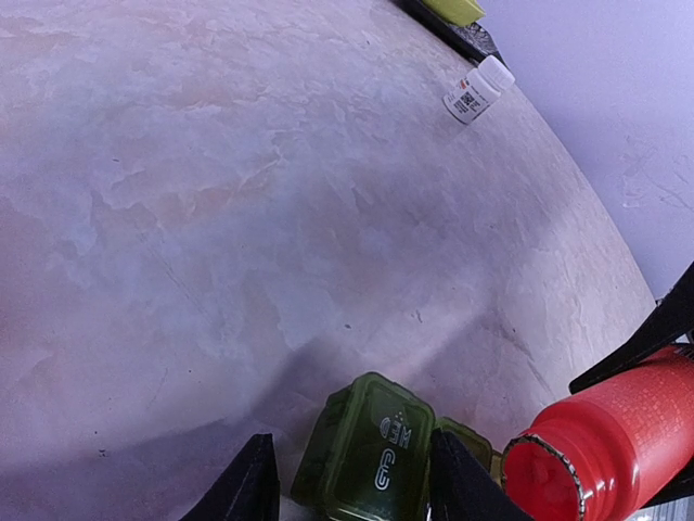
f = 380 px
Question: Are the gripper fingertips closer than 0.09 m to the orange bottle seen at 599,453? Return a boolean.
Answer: True

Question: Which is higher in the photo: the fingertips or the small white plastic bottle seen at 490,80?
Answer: The small white plastic bottle seen at 490,80 is higher in the photo.

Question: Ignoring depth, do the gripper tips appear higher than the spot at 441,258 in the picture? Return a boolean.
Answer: False.

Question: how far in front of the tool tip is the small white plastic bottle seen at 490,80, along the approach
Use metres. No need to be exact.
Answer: About 0.24 m along the axis.

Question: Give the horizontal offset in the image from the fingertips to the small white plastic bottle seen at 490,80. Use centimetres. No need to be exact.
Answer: From here, 11 cm right.

